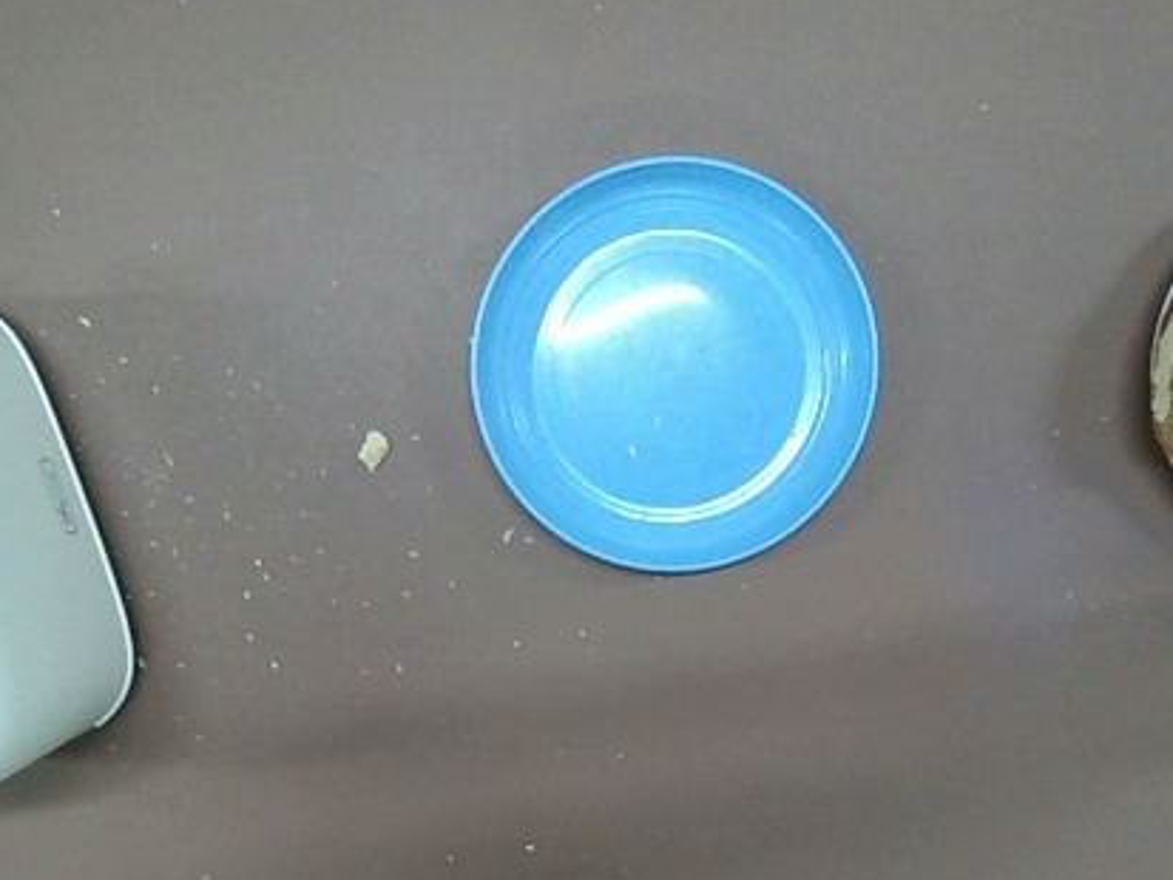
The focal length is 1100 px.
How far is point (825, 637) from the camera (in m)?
0.57
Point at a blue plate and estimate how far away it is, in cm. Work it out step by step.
Pixel: (671, 333)
Endpoints: (674, 160), (674, 572)
Size in pixels = 572 − 160 = 412 px
True size ≈ 19.8 cm
Depth = focal length × true size / size in pixels = 1100 × 19.8 / 412 = 52.9 cm
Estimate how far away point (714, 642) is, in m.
0.57
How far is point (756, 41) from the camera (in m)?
0.53
